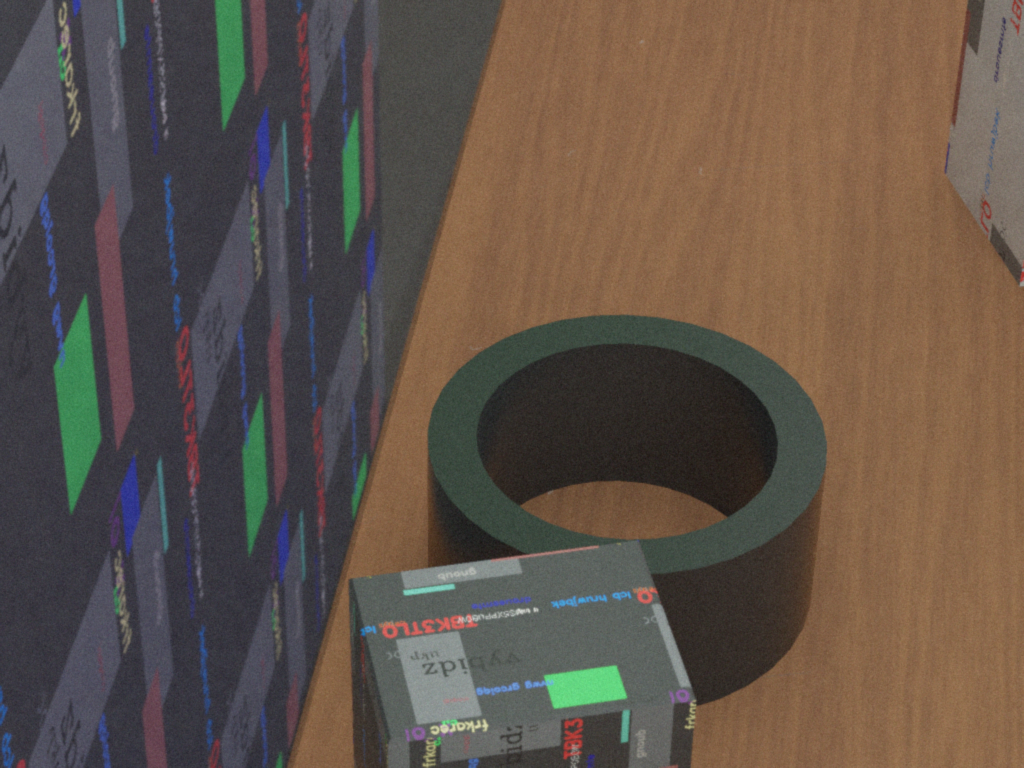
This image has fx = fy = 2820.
The spot at (548, 715) is at a depth of 0.594 meters.
The camera sees the spot at (300, 427) at a depth of 1.870 meters.
Of the spot at (249, 138) and the spot at (419, 356), the more distant from the viewpoint is the spot at (249, 138).
Between the spot at (1006, 241) and the spot at (687, 647), the more distant from the lens is the spot at (1006, 241).
The 3D distance between the spot at (1006, 241) and the spot at (300, 427) comes to 1.068 meters.
The spot at (530, 485) has a depth from the camera of 0.761 meters.
